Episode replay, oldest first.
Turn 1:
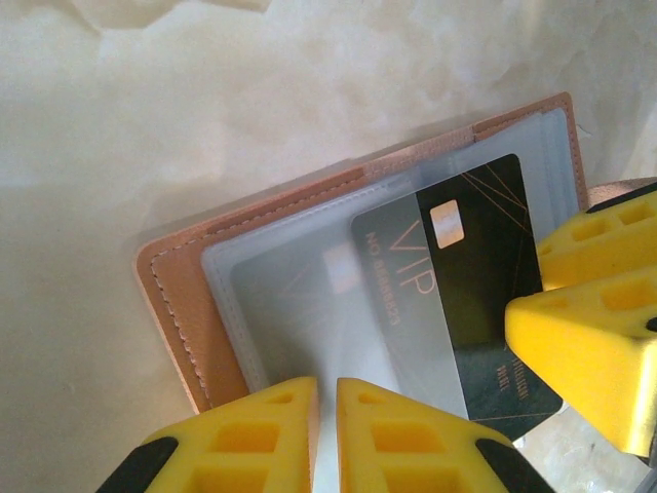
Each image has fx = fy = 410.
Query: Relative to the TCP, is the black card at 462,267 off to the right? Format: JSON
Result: {"estimate": true}
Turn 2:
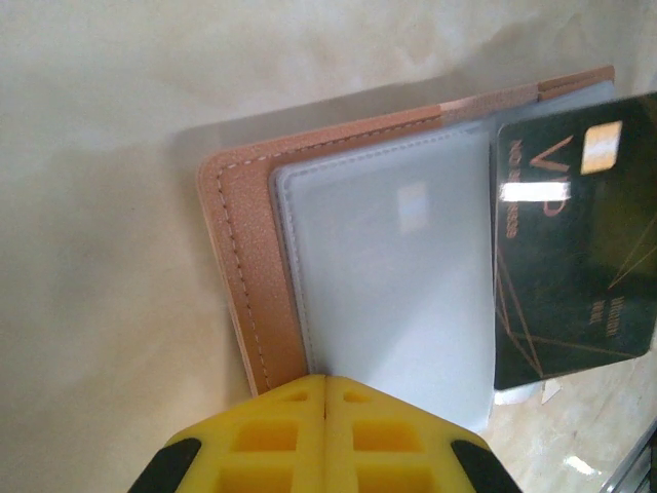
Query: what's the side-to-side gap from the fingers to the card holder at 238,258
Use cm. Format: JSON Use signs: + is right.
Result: {"right_cm": -1.6}
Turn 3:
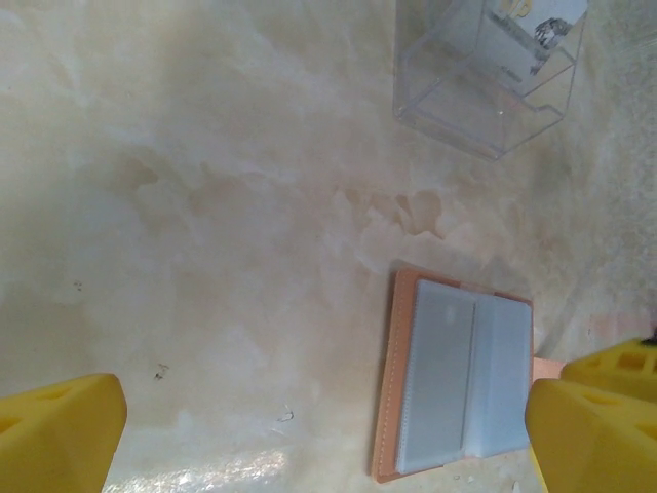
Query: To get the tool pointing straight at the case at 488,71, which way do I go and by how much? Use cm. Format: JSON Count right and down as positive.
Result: {"right_cm": 9.5, "down_cm": -6.3}
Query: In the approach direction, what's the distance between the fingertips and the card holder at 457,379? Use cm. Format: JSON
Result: {"estimate_cm": 10.2}
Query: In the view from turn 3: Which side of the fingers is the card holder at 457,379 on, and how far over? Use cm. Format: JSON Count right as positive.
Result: {"right_cm": 7.4}
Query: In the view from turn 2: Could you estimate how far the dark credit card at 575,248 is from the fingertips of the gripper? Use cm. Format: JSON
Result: {"estimate_cm": 7.5}
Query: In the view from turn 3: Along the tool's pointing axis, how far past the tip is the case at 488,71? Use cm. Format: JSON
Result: {"estimate_cm": 18.8}
